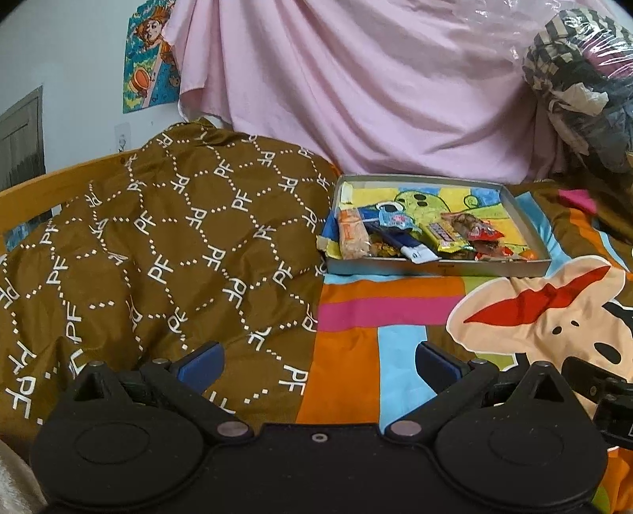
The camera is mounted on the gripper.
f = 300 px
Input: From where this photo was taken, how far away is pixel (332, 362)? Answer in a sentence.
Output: The camera sees pixel (332, 362) at a depth of 29.8 cm.
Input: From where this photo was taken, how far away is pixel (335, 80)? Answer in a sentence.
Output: The camera sees pixel (335, 80) at a depth of 54.3 cm.
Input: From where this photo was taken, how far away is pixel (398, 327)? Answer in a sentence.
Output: The camera sees pixel (398, 327) at a depth of 34.3 cm.
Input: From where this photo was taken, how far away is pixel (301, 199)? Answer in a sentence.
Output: The camera sees pixel (301, 199) at a depth of 42.4 cm.
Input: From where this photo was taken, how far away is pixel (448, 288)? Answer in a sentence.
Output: The camera sees pixel (448, 288) at a depth of 37.6 cm.
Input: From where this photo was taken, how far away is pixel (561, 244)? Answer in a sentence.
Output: The camera sees pixel (561, 244) at a depth of 38.9 cm.
